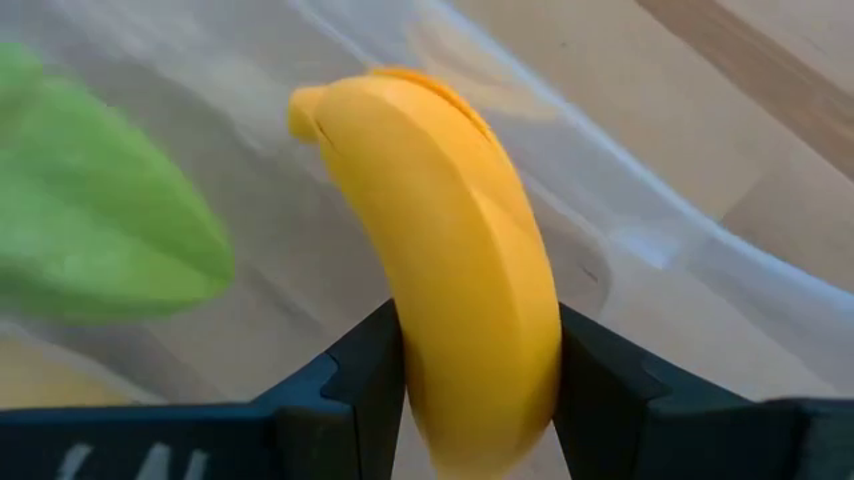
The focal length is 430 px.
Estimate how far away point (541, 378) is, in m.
0.083
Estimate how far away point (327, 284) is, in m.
0.142
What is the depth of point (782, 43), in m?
0.119
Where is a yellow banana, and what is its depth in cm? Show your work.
Location: (422, 172)
Opposite edges: (391, 285), (534, 224)
Size in the image = √((534 − 391)² + (285 − 224)²) = 155 px
True size ≈ 3.1 cm
Distance = focal length × true size ÷ size in the image = 430 × 3.1 ÷ 155 = 8.6 cm
